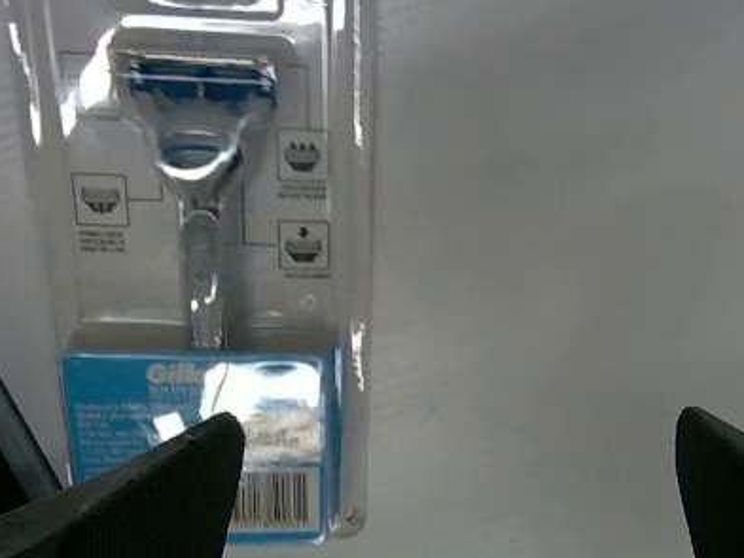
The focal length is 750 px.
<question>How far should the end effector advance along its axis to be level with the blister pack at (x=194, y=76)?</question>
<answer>11.4 centimeters</answer>
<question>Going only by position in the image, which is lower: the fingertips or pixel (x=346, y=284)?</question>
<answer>the fingertips</answer>
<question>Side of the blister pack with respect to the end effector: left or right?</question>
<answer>left</answer>
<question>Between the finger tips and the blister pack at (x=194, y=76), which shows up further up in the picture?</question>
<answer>the blister pack at (x=194, y=76)</answer>
